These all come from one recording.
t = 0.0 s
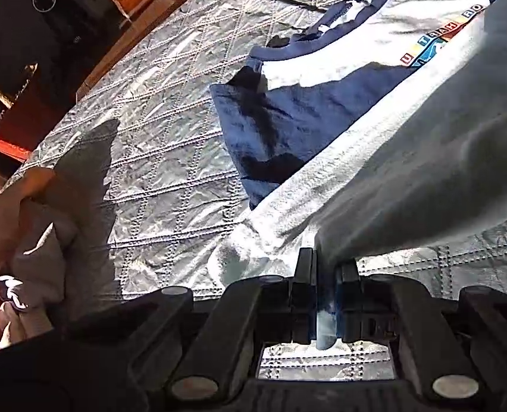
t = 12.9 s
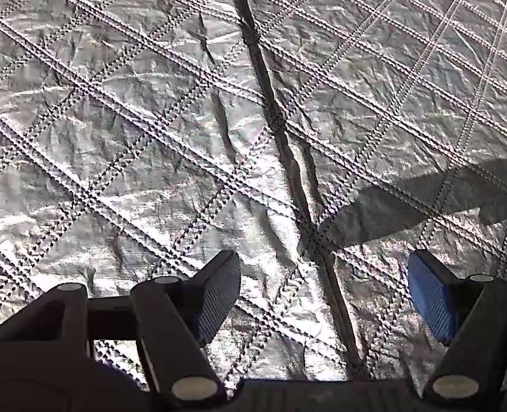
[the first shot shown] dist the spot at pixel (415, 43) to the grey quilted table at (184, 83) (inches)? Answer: My estimate is 10.2 inches.
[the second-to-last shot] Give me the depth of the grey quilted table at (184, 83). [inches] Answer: It's about 18.6 inches away.
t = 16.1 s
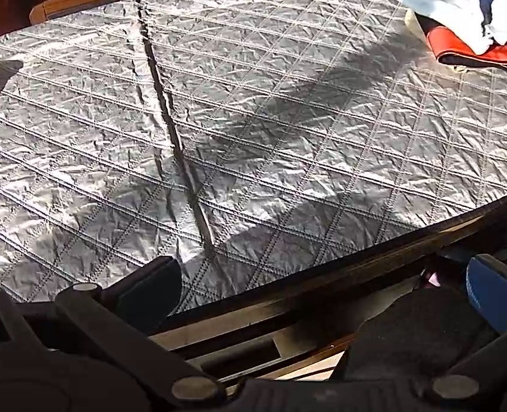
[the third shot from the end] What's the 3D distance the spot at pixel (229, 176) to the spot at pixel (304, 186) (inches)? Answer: Estimated: 3.9 inches.
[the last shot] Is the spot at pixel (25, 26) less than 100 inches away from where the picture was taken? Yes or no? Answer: yes
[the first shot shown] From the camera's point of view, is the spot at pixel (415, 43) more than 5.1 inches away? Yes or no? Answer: yes
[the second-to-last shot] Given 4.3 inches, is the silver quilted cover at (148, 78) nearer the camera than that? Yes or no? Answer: no
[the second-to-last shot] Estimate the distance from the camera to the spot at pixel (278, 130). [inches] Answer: 9.3 inches.
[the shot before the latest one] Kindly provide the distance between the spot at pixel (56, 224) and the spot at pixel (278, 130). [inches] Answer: Roughly 4.9 inches in a straight line.
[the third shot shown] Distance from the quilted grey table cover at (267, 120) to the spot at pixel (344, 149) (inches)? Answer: I get 4.3 inches.
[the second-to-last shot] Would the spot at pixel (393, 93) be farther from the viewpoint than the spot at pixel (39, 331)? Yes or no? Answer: yes
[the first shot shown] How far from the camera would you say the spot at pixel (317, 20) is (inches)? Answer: About 15.8 inches.
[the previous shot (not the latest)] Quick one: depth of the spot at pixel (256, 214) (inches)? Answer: It's 8.2 inches away.
